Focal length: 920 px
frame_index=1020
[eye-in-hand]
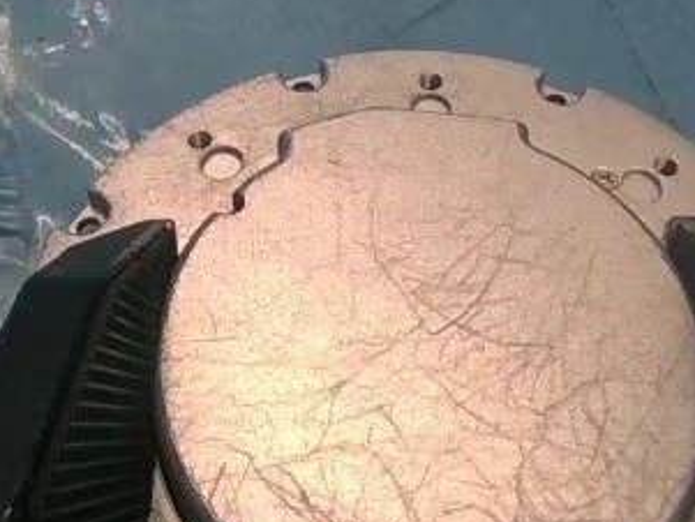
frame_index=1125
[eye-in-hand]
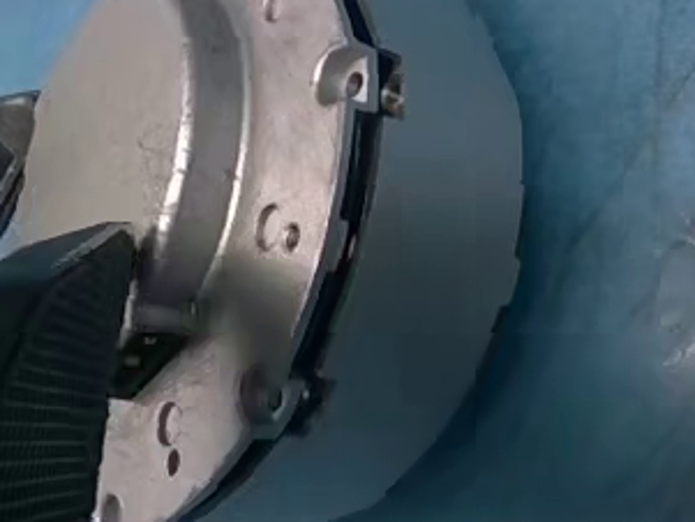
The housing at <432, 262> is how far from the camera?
About 4.3 inches.

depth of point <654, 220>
About 4.6 inches.

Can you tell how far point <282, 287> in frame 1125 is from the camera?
About 3.9 inches.

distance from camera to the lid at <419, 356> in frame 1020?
About 3.7 inches.

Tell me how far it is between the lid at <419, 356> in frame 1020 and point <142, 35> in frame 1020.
About 3.9 inches.

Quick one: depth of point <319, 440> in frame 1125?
About 4.4 inches.

